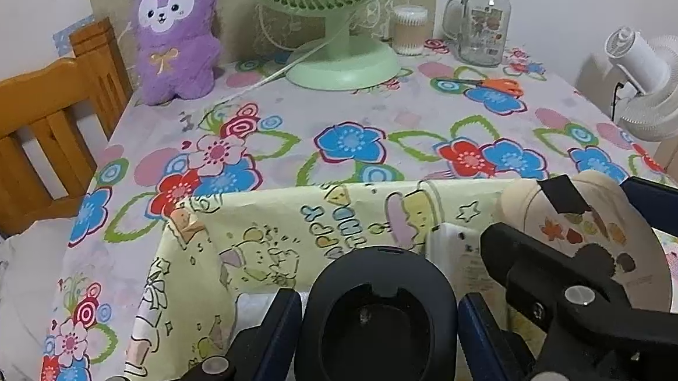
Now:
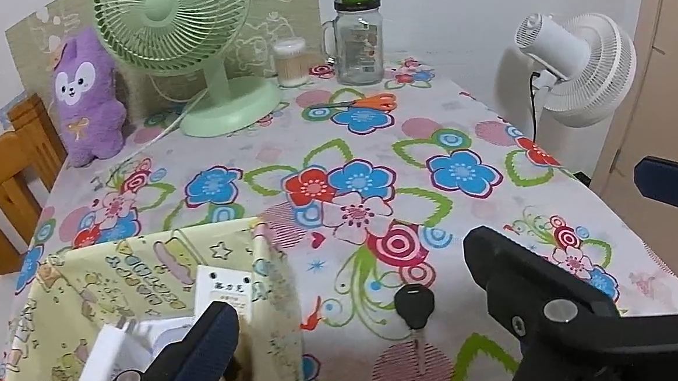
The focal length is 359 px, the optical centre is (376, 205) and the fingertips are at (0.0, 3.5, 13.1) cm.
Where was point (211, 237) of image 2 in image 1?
[464, 194]
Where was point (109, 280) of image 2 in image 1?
[287, 237]
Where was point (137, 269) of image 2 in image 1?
[344, 226]
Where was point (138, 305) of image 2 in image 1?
[311, 272]
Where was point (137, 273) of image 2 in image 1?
[341, 231]
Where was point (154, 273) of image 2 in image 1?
[364, 233]
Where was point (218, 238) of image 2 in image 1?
[472, 197]
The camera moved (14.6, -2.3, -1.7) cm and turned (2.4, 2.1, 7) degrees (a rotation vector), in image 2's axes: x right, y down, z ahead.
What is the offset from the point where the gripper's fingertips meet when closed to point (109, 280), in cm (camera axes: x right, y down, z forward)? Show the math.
Same point in image 1: (287, 237)
Lens distortion: too large to triangulate
Depth by eye: about 20.8 cm
Right of the camera: about -19.8 cm
Down from the camera: about 5.5 cm
From the fingertips = (right, down, depth) - fingertips = (-19.8, 5.5, 20.8) - (0.0, 3.5, 13.1) = (-19.8, 2.0, 7.7) cm
If I closed now, would that point be between the fingertips? no
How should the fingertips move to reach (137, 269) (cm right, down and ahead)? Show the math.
Same point in image 1: (344, 226)
Lens distortion: too large to triangulate
Depth by eye: about 20.9 cm
Right of the camera: about -16.8 cm
Down from the camera: about 4.5 cm
From the fingertips = (right, down, depth) - fingertips = (-16.8, 4.5, 20.9) - (0.0, 3.5, 13.1) = (-16.8, 1.0, 7.8) cm
If I closed now, would that point be between the fingertips? no
